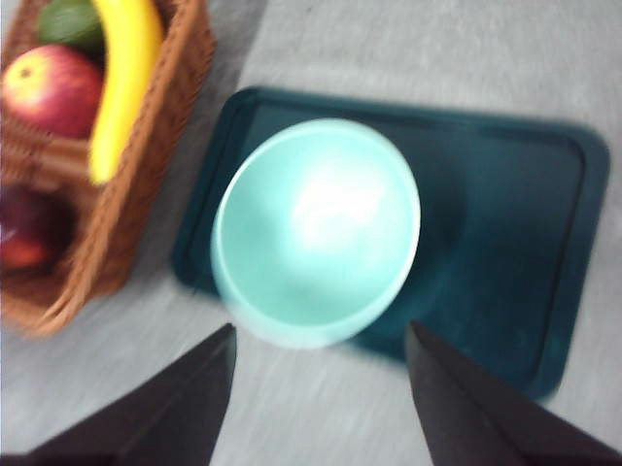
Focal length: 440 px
Are my finger tips less than 190 millimeters off from the green fruit at pixel [71, 21]? True or false?
Answer: False.
